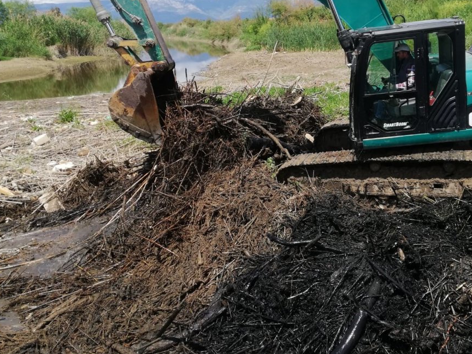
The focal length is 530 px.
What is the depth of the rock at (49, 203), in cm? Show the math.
Endpoints: (45, 192), (55, 211)
True size: about 28.9 cm
Apparent size = sqrt((55 - 45)^2 + (211 - 192)^2) = 21 px
Depth = focal length * true size / apparent size = 530 * 28.9 / 21 = 729.4 cm
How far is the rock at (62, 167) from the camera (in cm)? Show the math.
Endpoints: (51, 169), (74, 165)
True size: about 35.8 cm
Apparent size = sqrt((74 - 51)^2 + (169 - 165)^2) = 23 px
Depth = focal length * true size / apparent size = 530 * 35.8 / 23 = 825.0 cm
